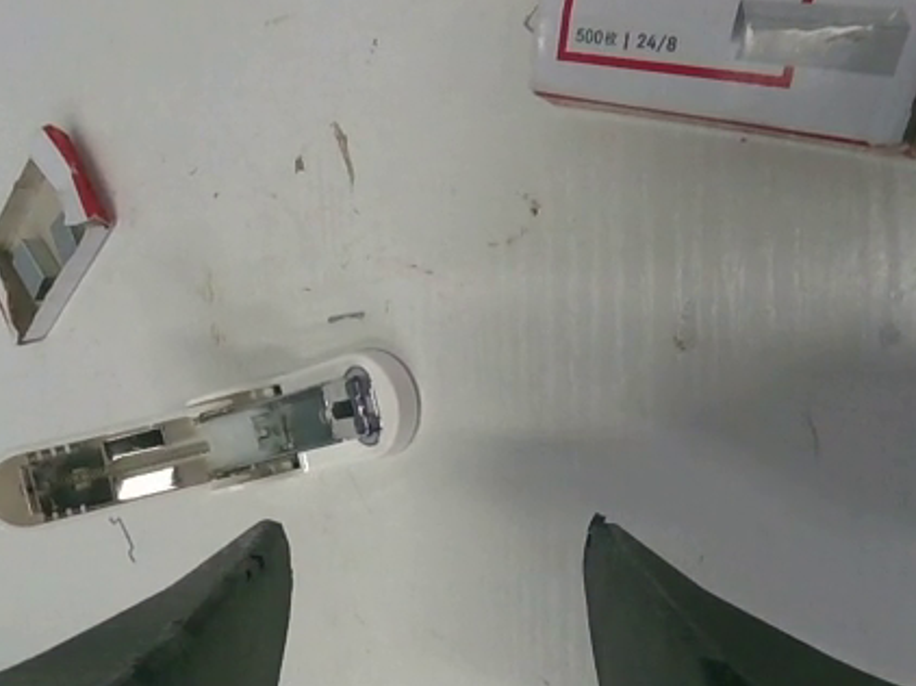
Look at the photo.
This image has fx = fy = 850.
1. How far does the hand have to reach forward to get level with the red-and-white cardboard box at (786, 22) in millimeters?
Roughly 52 mm
2. State the lateral offset of the red-and-white cardboard box at (786, 22) with respect to the gripper tips. Answer in millimeters.
55 mm right
